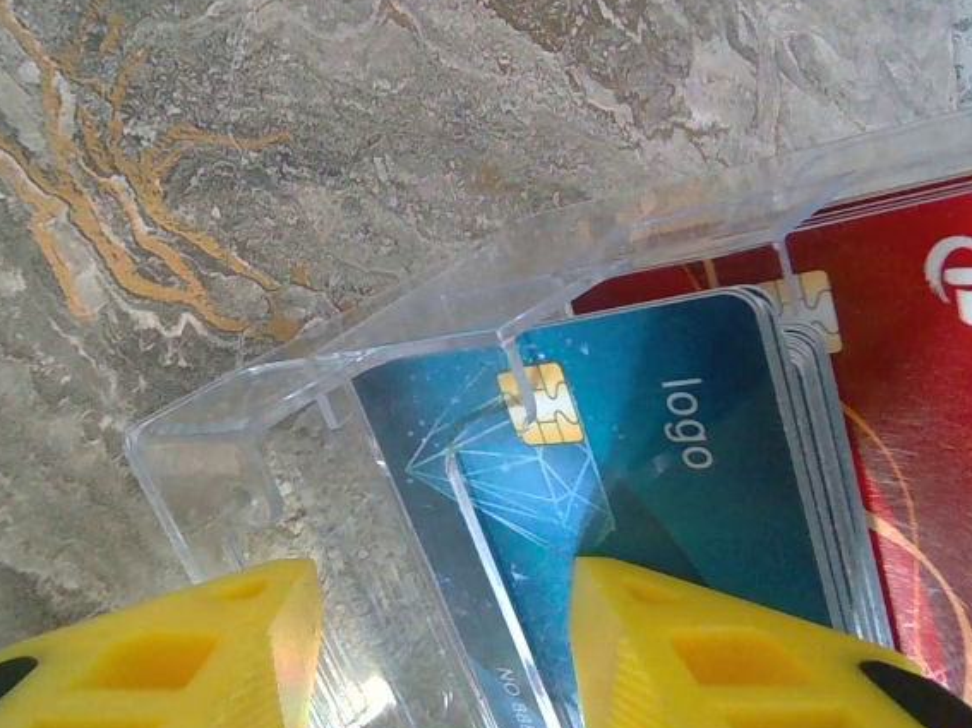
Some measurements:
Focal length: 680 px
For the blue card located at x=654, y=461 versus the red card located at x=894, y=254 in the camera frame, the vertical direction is down.
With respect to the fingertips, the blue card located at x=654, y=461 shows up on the right side of the frame.
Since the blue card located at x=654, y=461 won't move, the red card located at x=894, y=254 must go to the left in the image to meet it.
